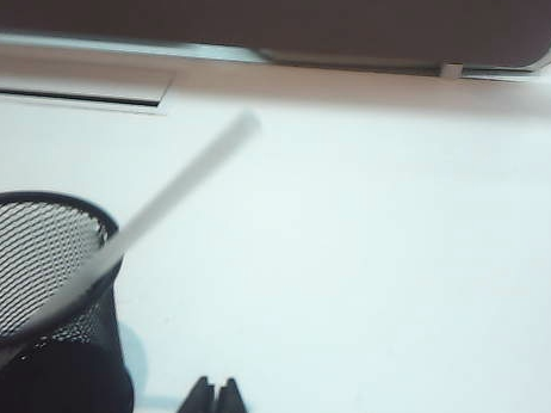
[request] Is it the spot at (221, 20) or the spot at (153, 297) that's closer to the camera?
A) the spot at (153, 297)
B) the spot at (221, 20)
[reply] A
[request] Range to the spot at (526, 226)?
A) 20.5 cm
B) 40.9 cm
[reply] B
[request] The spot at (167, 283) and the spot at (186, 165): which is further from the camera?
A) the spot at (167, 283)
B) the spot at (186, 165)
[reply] B
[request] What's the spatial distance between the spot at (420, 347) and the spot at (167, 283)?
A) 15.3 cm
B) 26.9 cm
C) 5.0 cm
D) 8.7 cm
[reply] A
